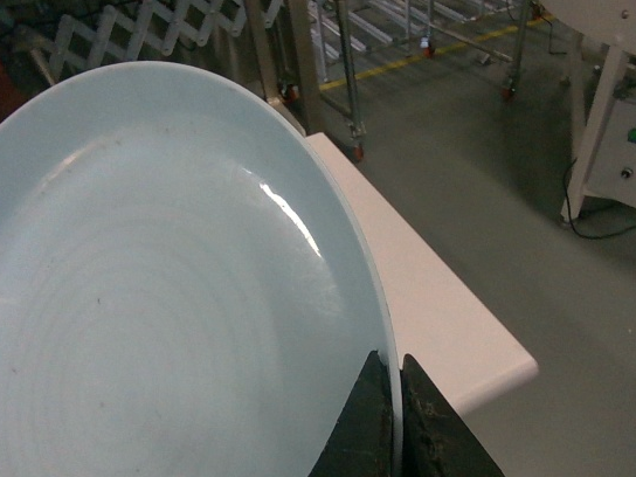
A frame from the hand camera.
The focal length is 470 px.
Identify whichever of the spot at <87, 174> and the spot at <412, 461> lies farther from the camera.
spot at <87, 174>
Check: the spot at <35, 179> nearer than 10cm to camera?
nope
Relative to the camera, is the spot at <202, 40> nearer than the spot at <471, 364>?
nope
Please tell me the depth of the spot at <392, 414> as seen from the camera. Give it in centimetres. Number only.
8.2
